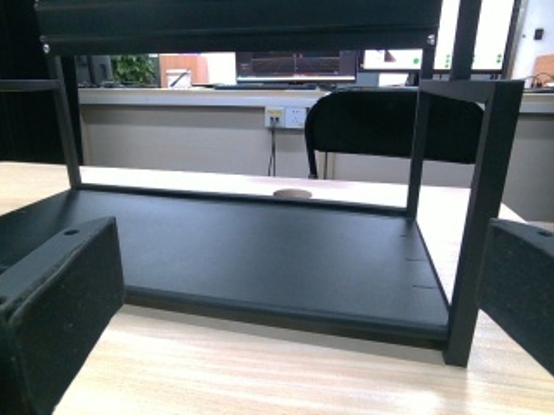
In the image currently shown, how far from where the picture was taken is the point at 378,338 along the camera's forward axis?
0.269m

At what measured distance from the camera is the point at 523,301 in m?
0.085

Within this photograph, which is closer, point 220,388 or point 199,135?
point 220,388

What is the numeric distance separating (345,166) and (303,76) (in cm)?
61.8

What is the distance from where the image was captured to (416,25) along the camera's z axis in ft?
1.252

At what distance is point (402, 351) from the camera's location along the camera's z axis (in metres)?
0.254

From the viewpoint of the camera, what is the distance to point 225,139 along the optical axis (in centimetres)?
177.6

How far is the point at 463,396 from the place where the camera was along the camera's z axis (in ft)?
0.717

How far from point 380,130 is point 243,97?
2.736 feet

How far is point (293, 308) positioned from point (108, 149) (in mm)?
1875

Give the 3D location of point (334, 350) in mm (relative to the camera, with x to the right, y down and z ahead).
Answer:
(39, 96, 255)

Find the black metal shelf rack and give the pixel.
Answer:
[244,251]

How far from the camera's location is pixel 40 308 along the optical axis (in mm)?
60

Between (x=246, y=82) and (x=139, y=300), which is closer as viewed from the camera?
(x=139, y=300)

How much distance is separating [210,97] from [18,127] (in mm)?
847

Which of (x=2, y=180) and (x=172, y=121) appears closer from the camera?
(x=2, y=180)

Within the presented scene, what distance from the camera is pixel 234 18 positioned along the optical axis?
395 millimetres

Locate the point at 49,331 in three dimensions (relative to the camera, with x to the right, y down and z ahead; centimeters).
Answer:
(-3.8, 2.1, 6.2)
